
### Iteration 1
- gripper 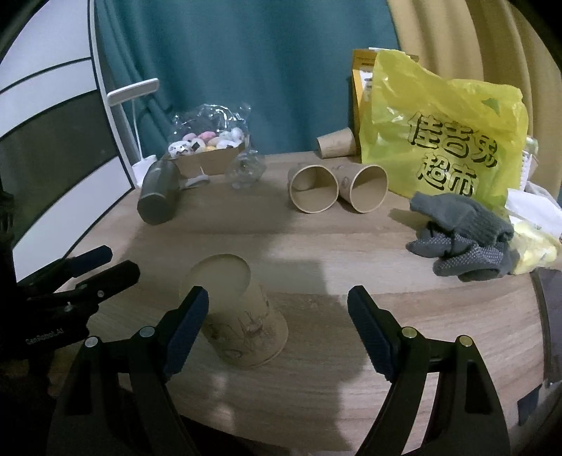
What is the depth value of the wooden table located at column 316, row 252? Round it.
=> approx. 0.26 metres
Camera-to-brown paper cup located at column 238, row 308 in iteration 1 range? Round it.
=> approx. 0.12 metres

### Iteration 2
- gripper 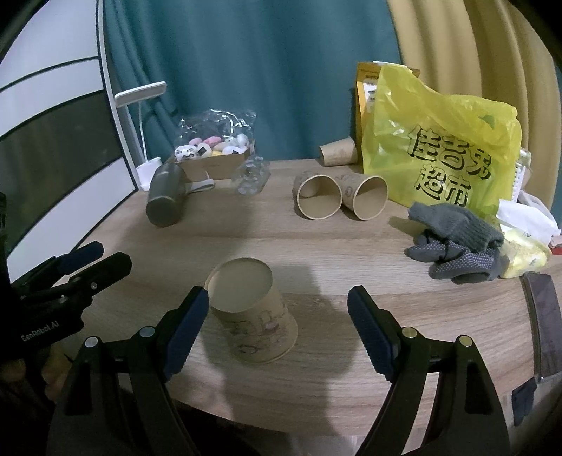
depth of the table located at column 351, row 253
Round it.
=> approx. 0.27 metres
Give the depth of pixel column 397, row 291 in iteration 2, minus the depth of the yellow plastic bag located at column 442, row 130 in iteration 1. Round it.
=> -0.03 metres
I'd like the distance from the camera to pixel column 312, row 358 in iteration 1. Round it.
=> approx. 0.16 metres
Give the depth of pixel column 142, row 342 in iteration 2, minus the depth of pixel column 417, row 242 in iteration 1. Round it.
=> -0.15 metres
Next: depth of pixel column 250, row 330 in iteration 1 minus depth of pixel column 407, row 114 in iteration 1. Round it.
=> approx. -0.14 metres
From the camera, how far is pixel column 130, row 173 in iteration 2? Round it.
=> approx. 0.57 metres
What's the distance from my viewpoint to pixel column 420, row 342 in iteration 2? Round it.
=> approx. 0.06 metres
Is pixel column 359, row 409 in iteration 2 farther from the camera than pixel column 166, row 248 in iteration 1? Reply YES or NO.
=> NO
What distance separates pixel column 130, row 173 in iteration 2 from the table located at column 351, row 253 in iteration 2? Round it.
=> approx. 0.68 metres
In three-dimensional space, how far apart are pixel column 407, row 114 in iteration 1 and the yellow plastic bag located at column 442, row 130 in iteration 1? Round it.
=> approx. 0.06 metres
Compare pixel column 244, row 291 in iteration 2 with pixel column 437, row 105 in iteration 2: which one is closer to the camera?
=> pixel column 244, row 291 in iteration 2
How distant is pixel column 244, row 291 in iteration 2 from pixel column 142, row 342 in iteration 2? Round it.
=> approx. 0.09 metres
